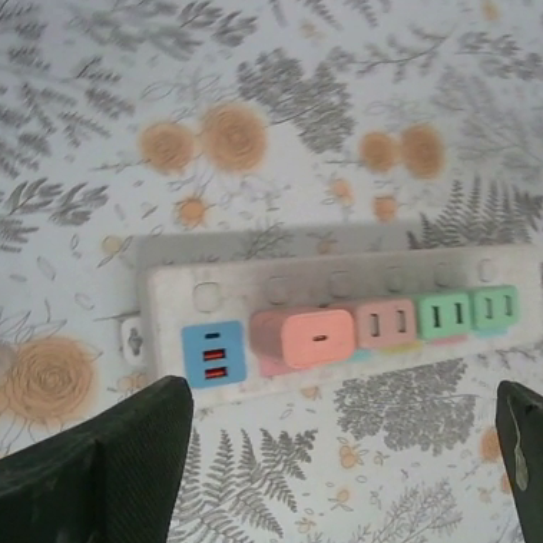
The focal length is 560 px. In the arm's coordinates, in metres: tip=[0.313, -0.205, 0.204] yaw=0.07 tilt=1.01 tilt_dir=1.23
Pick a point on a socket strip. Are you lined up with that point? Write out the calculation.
Socket strip: at (204, 292)
Spot straight below the gripper: (171, 361)
Gap right in the picture: about 0.017 m
Gap up in the picture: about 0.036 m
Picture right, in the arm's axes = (cos(yaw), sin(yaw)) = (cos(0.07), sin(0.07)) = (0.998, 0.070)
Picture up, in the arm's axes = (-sin(yaw), cos(yaw)) = (-0.070, 0.998)
Move = gap right * picture right + gap up * picture up = 0.017 * (0.998, 0.070) + 0.036 * (-0.070, 0.998) = (0.014, 0.037) m
New position = tip + move = (0.313, -0.205) + (0.014, 0.037) = (0.327, -0.168) m
Length of the move = sqrt(0.014^2 + 0.037^2) = 0.040 m
Lined up (within 0.02 m)? 0.040 >= 0.02, so no
